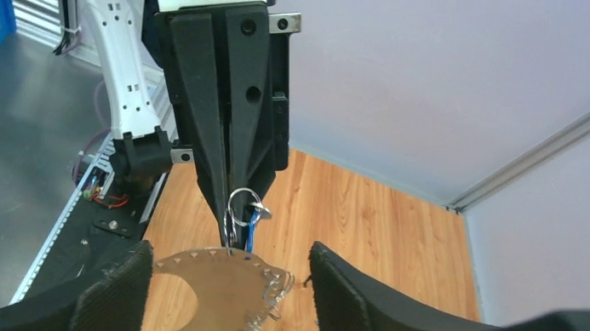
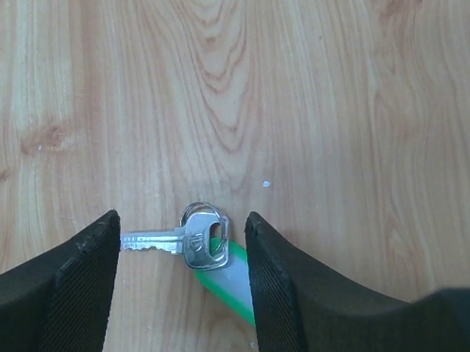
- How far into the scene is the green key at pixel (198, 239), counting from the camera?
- 17.3 cm
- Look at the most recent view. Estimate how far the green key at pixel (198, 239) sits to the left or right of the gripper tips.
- Right 0.6 cm
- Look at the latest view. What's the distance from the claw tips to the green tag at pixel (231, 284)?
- 3.8 cm
